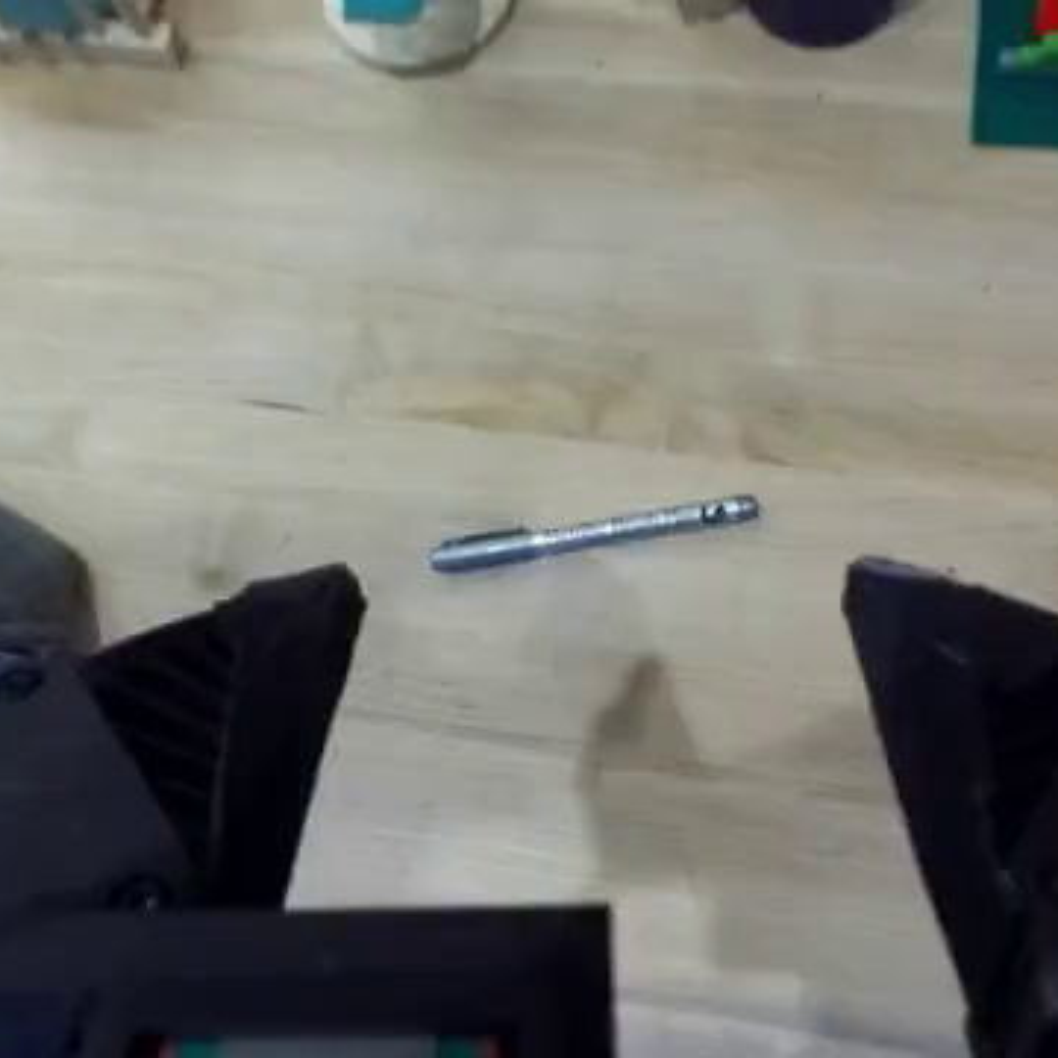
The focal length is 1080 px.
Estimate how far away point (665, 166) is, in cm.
50.7
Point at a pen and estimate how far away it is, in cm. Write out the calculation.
Position in the image: (598, 536)
Edge pixels: (429, 560), (756, 501)
Size in pixels = √((756 − 429)² + (560 − 501)²) = 332 px
Physical size ≈ 14.2 cm
Distance = focal length × physical size ÷ size in pixels = 1080 × 14.2 ÷ 332 = 46.2 cm
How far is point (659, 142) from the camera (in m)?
0.51
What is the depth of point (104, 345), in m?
0.52
